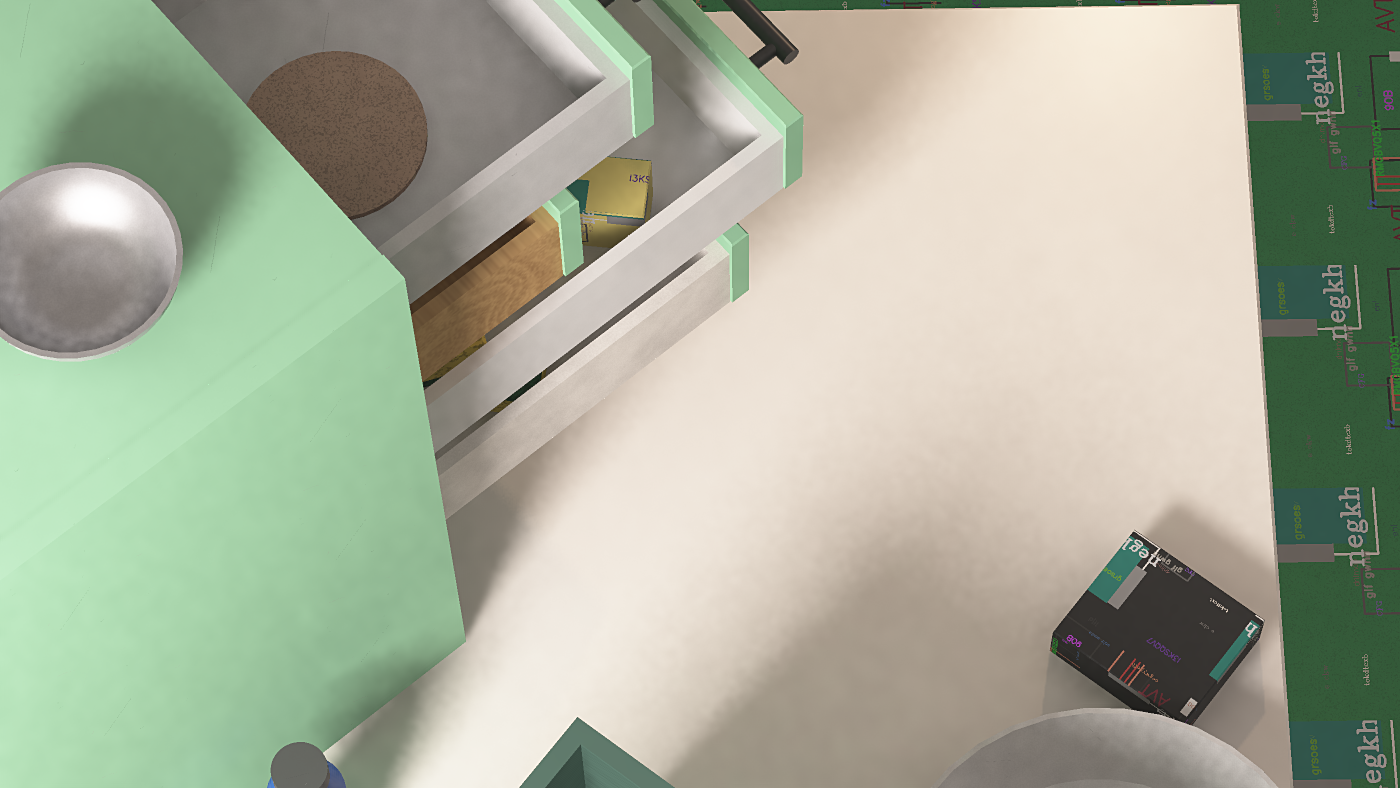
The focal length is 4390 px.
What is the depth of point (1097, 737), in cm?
240.4
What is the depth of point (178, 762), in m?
2.30
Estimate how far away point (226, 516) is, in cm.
209.8
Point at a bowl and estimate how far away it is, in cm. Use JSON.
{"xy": [84, 261], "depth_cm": 203.6}
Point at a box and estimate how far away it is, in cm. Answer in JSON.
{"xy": [1156, 633], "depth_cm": 242.8}
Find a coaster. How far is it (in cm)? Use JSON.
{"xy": [346, 126], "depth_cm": 216.2}
